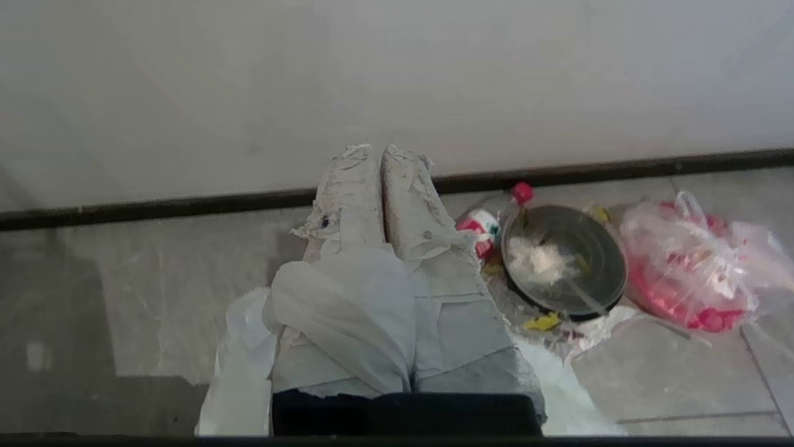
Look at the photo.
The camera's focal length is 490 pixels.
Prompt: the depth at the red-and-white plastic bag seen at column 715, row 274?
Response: It's roughly 65.1 centimeters from the lens.

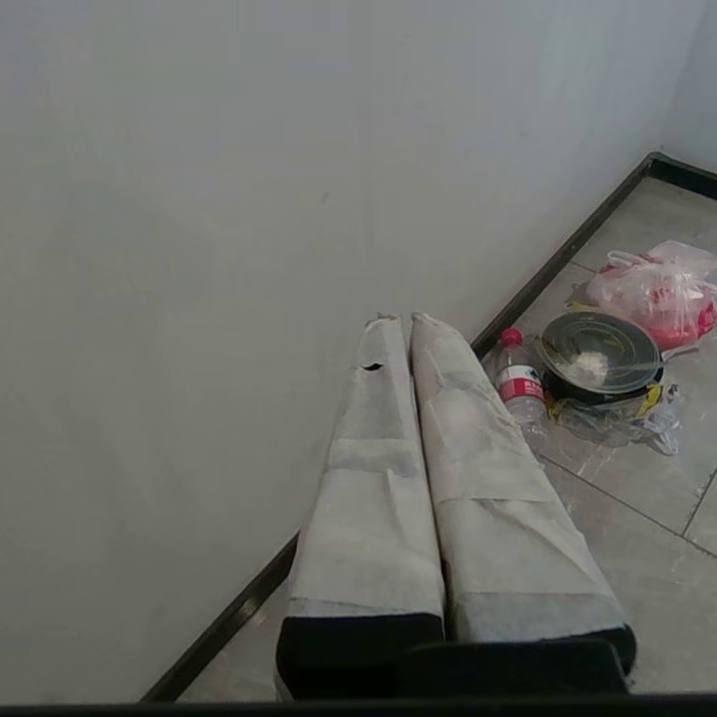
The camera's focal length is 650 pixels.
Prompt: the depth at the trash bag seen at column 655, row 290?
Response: It's roughly 99.7 centimeters from the lens.

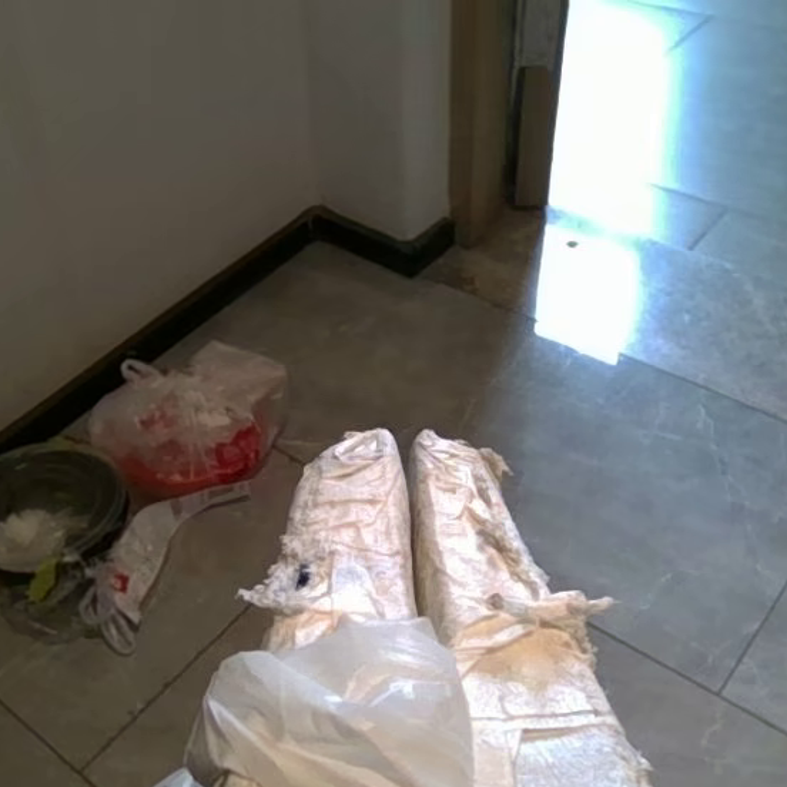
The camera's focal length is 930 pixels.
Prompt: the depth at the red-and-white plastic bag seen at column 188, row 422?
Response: It's roughly 99.7 centimeters from the lens.

